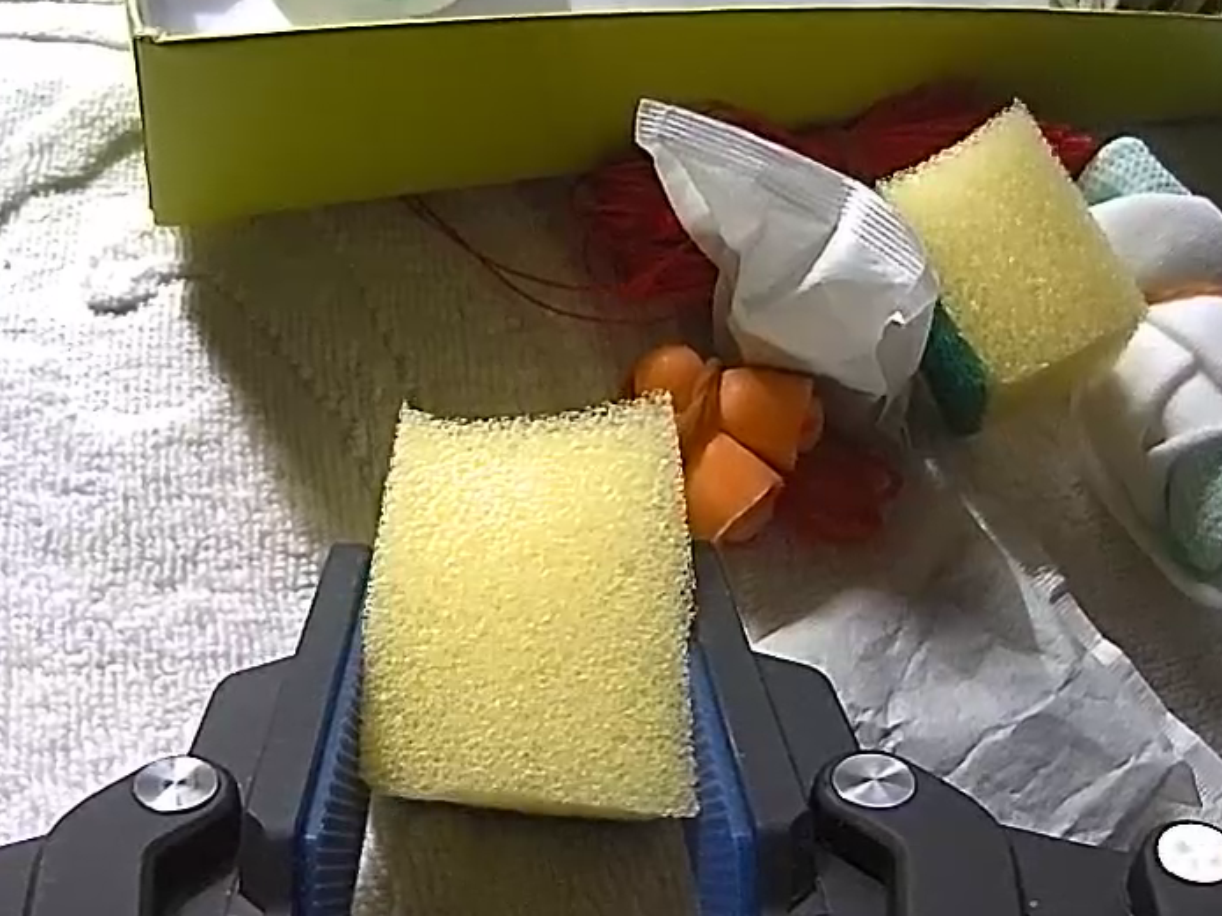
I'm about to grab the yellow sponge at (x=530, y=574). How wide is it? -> That'd be about 0.032 meters.
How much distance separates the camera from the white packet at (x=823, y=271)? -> Estimated at 0.122 meters.
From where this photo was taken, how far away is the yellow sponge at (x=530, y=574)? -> About 0.105 meters.
